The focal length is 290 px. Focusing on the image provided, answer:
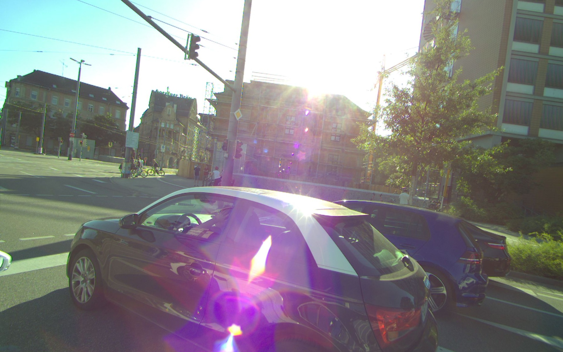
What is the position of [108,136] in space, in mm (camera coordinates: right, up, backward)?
(-45979, 12078, -76341)

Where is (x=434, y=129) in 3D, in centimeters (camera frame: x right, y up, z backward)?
(456, 157, -872)

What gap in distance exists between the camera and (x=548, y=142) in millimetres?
22469

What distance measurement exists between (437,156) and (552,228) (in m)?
13.3

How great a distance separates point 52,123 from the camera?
68.7 meters

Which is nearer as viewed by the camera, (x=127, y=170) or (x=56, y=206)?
(x=56, y=206)

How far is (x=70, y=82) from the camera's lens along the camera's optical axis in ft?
257

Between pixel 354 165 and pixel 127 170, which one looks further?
pixel 354 165

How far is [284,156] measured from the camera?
1715 inches

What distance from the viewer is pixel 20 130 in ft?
228

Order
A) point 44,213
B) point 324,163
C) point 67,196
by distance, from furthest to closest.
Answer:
point 324,163 > point 67,196 > point 44,213

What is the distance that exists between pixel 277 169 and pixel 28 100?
71.7m

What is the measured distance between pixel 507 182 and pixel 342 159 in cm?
1879

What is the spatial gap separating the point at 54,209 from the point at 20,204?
1077 millimetres

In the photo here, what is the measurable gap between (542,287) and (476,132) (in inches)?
192

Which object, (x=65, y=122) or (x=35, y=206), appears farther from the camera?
(x=65, y=122)

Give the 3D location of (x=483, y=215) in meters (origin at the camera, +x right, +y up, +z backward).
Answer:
(15.48, -2.35, -22.34)

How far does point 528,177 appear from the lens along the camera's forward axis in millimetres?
21493

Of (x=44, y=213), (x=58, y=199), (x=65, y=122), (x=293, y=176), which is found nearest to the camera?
(x=44, y=213)

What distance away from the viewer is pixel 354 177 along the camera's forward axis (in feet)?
125

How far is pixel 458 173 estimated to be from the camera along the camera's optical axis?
26.1 meters

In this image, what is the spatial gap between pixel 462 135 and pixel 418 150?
5.52ft

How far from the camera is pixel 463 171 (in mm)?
25899
